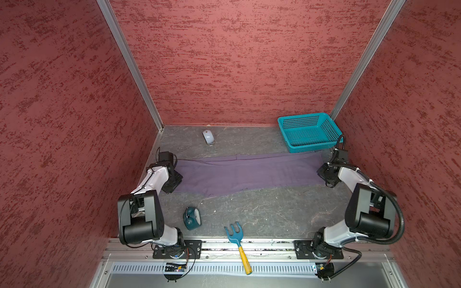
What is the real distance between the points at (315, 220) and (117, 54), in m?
1.246
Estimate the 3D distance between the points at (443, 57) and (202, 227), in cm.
110.7
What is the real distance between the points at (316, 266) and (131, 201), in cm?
76.5
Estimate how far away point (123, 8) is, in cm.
73.9
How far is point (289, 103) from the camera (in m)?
1.116
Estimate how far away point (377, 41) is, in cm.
82.2
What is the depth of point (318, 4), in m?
0.722
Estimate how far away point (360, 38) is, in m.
0.832
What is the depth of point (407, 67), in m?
0.695
